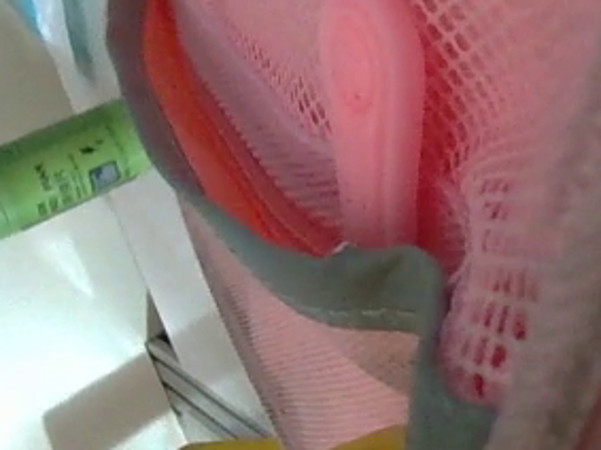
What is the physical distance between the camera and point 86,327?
740 mm

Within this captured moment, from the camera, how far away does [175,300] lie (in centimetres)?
63.6

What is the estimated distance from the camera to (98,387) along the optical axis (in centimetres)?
75.8

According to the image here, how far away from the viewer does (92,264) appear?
73.1 cm

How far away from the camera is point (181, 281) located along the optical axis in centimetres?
60.5

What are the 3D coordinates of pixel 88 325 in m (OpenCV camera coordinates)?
(-0.173, 0.083, 0.741)

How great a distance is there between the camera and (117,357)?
2.502ft

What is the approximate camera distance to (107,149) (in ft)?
1.673

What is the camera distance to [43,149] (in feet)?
1.626

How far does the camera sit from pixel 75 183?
0.503 metres
